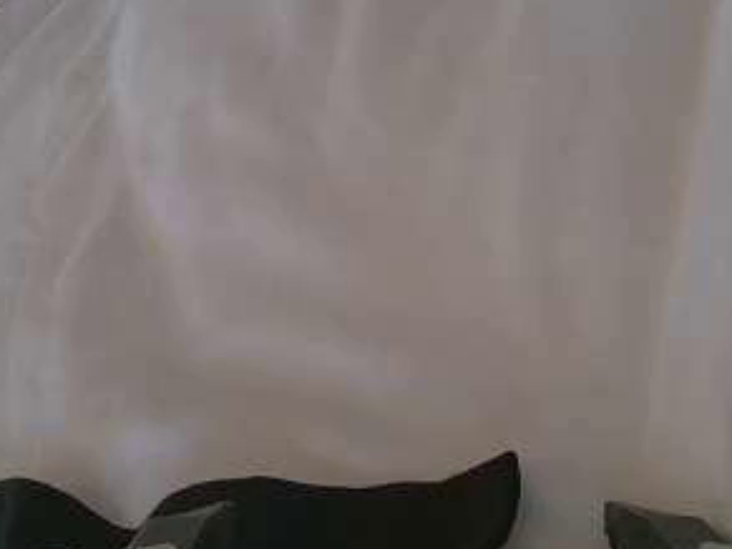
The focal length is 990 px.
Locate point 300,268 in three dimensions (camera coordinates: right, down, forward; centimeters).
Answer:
(-2.1, -0.2, 31.8)

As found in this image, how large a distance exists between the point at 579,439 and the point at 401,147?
5.81 inches

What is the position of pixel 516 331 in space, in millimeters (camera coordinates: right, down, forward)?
(37, 14, 241)

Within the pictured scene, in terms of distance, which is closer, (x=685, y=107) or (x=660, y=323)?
(x=660, y=323)

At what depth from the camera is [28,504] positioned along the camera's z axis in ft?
0.992

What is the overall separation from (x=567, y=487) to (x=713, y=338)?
1.65 inches

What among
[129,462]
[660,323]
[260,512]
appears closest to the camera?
[660,323]

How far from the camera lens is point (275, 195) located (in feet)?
1.172

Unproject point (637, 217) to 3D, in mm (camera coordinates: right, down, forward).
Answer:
(65, -13, 236)

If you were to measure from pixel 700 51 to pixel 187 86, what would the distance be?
0.281 meters

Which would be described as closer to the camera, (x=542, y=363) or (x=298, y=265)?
(x=542, y=363)

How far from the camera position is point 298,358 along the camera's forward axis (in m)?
0.290

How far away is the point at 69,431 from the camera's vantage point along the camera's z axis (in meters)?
0.335

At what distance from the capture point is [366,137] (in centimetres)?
34.6

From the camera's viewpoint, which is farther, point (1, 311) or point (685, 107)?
point (1, 311)

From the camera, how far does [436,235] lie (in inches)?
11.26

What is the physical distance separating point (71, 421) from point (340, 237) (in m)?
0.115

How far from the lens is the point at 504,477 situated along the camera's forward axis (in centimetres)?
21.2

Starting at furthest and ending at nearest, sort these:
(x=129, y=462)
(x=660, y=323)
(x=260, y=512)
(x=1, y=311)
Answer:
(x=1, y=311)
(x=129, y=462)
(x=260, y=512)
(x=660, y=323)

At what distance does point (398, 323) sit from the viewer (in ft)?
0.895

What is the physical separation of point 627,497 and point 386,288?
0.377 feet

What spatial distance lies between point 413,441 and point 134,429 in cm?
11.4

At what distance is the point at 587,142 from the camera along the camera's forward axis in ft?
0.881
